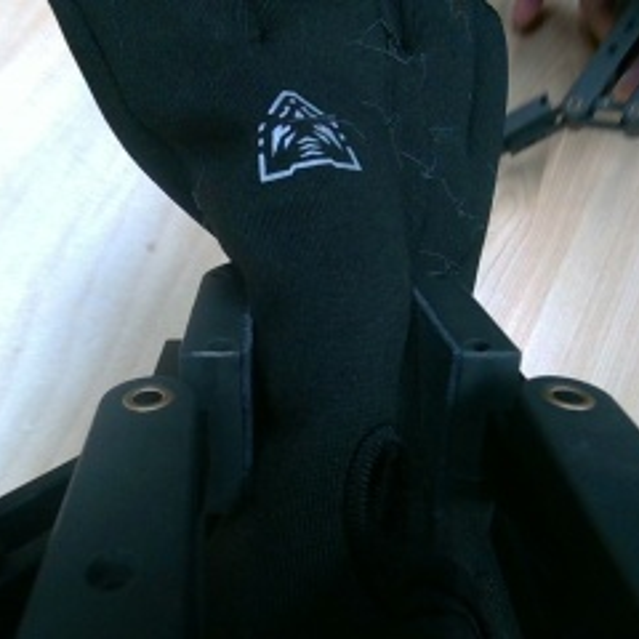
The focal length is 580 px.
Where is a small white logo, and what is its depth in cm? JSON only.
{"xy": [304, 137], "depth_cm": 9.6}
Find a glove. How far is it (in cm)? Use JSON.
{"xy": [320, 240], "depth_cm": 9.2}
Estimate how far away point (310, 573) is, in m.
0.082
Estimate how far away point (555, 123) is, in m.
0.248
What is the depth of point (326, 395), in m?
0.087
